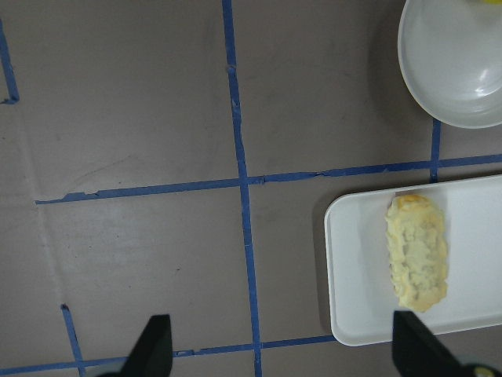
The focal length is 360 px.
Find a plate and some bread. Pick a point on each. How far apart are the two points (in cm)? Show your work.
Plate: at (363, 300), depth ≈ 49.5 cm
Bread: at (416, 220), depth ≈ 42.5 cm
Gap in the image plane ≈ 12.3 cm
Depth gap = 49.5 − 42.5 = 7.0 cm
Distance = √(gap in the image plane² + depth gap²) = √(12.3² + 7.0²) = 14.2 cm
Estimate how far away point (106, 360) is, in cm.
49.8
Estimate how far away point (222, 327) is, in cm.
49.4
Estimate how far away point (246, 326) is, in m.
0.496
